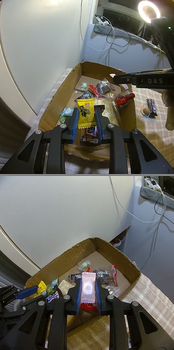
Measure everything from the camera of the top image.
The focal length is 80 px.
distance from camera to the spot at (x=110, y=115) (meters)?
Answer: About 0.160 meters
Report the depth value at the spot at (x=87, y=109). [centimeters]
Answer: About 12.1 centimeters
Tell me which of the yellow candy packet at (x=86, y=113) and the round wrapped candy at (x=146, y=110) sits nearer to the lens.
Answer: The yellow candy packet
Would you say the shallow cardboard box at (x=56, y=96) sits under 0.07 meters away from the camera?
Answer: No
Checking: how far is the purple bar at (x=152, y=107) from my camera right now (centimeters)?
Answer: About 22.2 centimeters
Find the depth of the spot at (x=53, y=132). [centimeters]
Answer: About 6.7 centimeters
